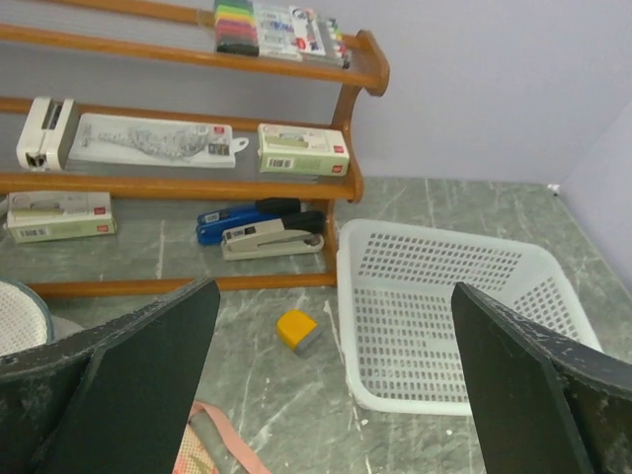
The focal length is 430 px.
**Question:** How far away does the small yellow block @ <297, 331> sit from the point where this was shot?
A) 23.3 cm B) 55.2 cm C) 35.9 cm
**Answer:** B

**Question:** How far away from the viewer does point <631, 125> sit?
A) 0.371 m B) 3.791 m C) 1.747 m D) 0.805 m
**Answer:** D

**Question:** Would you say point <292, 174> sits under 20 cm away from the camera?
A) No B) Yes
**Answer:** A

